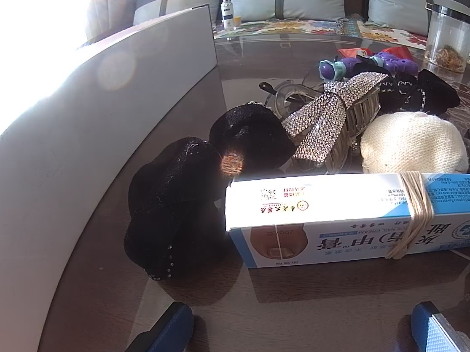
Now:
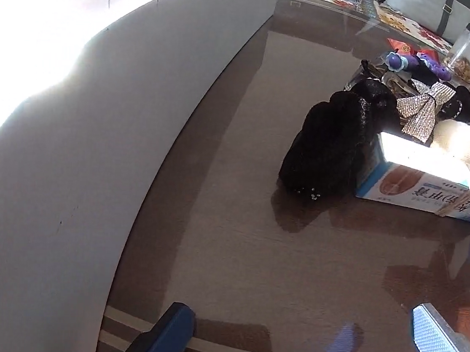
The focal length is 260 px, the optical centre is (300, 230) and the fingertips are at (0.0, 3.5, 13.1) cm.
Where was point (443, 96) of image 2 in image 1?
[357, 87]
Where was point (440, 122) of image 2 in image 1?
[374, 121]
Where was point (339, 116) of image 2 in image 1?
[156, 174]
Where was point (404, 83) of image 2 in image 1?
[315, 92]
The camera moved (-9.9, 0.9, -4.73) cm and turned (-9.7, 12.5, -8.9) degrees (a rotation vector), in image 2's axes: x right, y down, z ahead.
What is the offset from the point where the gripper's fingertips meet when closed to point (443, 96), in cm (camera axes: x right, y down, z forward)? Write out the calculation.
Match in image 1: (357, 87)
Lens distortion: too large to triangulate
Depth by eye ~ 17.3 cm
Right of the camera ~ 12.1 cm
Down from the camera ~ -11.3 cm
From the fingertips = (right, down, depth) - fingertips = (12.1, -11.3, 17.3) - (0.0, 3.5, 13.1) = (12.1, -14.8, 4.2) cm
Is that point where the fingertips would close? no
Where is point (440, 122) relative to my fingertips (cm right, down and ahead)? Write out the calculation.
Match in image 1: (374, 121)
Lens distortion: too large to triangulate
Depth by eye ~ 18.4 cm
Right of the camera ~ 11.9 cm
Down from the camera ~ -9.2 cm
From the fingertips = (right, down, depth) - fingertips = (11.9, -9.2, 18.4) - (0.0, 3.5, 13.1) = (11.9, -12.7, 5.3) cm
Is that point where the fingertips would close? no
